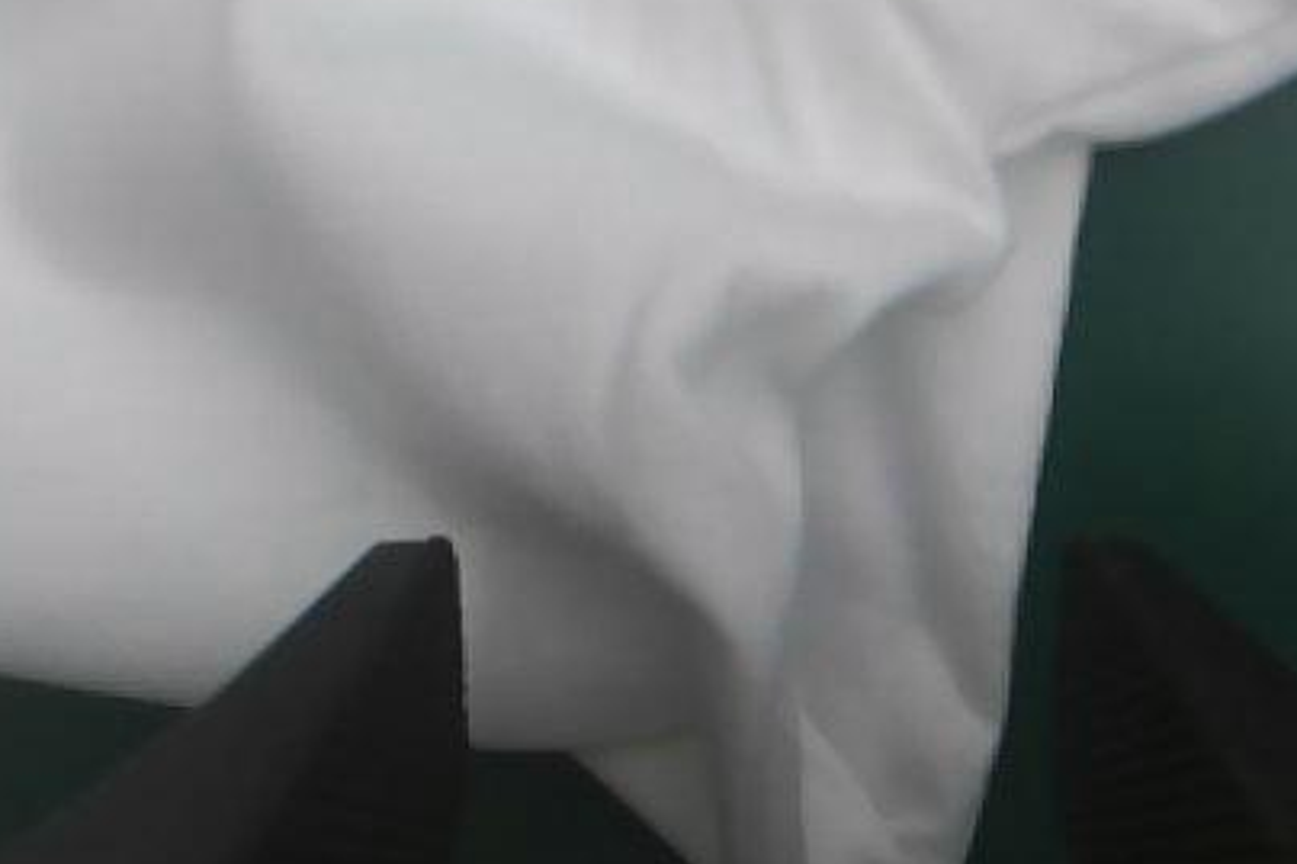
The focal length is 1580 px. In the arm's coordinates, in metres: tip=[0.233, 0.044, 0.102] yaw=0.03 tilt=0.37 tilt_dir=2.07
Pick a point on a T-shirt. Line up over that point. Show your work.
T-shirt: pixel (470, 40)
Going straight down, the gripper lands at: (778, 596)
Gap right in the image ≈ -0.030 m
Gap up in the image ≈ 0.049 m
Image right, in the arm's axes = (cos(yaw), sin(yaw)) = (cos(0.03), sin(0.03)) = (1.000, 0.030)
Image up, in the arm's axes = (-sin(yaw), cos(yaw)) = (-0.030, 1.000)
Move = gap right × image right + gap up × image up = -0.030 × (1.000, 0.030) + 0.049 × (-0.030, 1.000) = (-0.031, 0.048) m
Goal = tip + move = (0.233, 0.044) + (-0.031, 0.048) = (0.202, 0.092) m
Distance to move = √((-0.031)² + 0.048²) = 0.057 m
Lined up before moving (within 0.02 m)? 0.057 ≥ 0.02, so no
